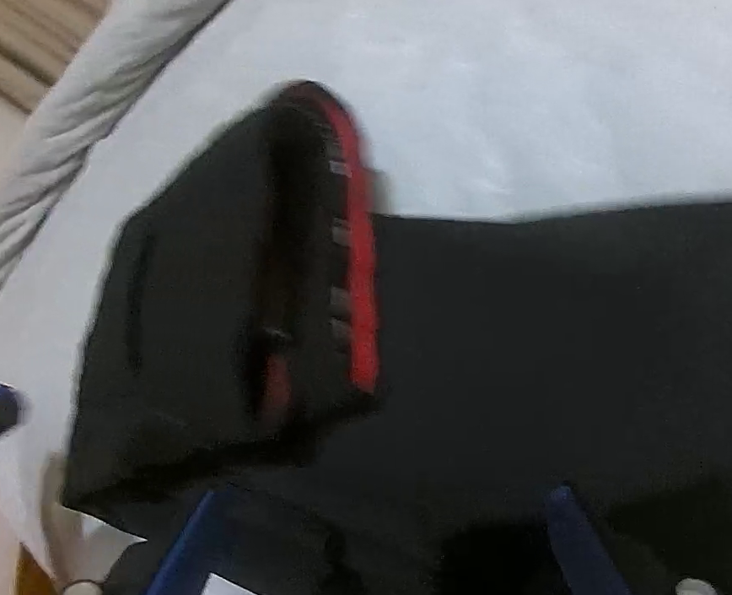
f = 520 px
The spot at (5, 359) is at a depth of 51.0 centimetres.
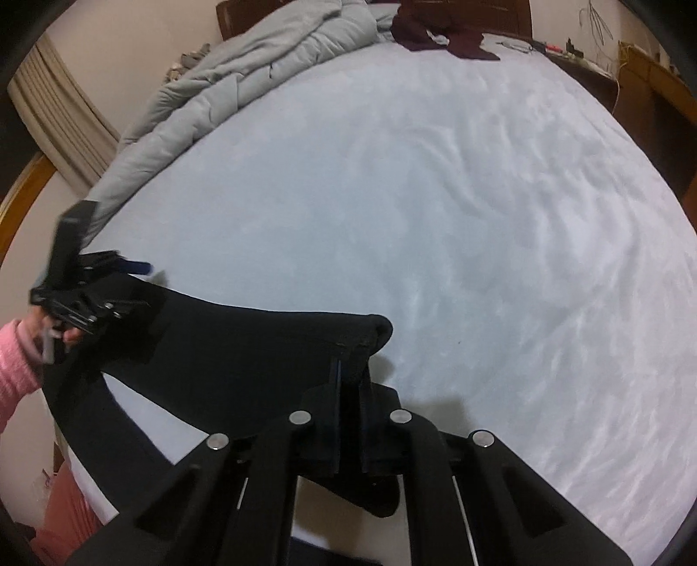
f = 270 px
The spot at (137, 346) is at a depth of 24.2 centimetres.
